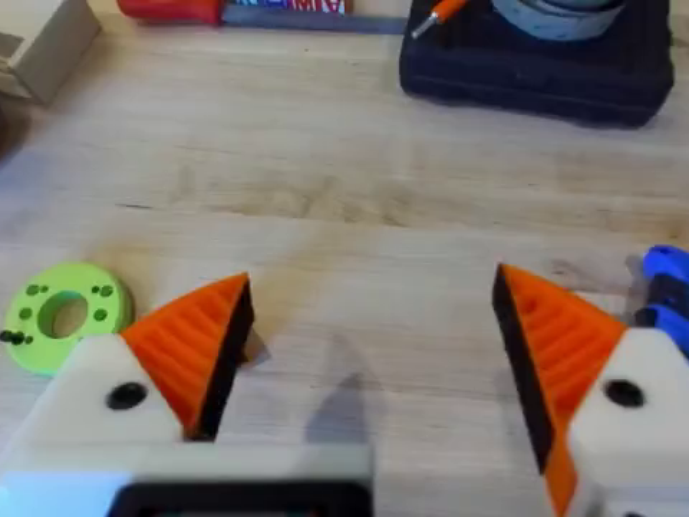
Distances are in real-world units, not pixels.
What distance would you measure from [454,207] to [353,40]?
0.22m

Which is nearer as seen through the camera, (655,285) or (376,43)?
(655,285)

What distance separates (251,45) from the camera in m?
0.54

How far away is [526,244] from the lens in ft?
1.42

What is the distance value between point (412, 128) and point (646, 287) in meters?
0.24

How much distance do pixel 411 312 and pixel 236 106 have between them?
0.860 ft

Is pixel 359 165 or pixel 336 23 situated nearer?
pixel 359 165

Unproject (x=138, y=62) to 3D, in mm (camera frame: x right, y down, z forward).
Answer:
(-208, -199, 536)

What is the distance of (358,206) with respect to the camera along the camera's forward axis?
456mm

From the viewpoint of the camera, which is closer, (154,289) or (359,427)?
(359,427)

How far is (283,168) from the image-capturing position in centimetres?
47.5

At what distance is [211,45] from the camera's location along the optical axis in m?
0.54

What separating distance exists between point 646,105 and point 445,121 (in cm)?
17.2

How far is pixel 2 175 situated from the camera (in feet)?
1.59

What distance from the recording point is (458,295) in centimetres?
41.9

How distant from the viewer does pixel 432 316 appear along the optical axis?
1.352ft

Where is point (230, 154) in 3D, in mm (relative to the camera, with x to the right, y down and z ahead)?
(-104, -96, 484)

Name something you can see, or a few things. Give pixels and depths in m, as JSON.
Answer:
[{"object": "blue screwdriver", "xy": [675, 310], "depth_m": 0.368}]
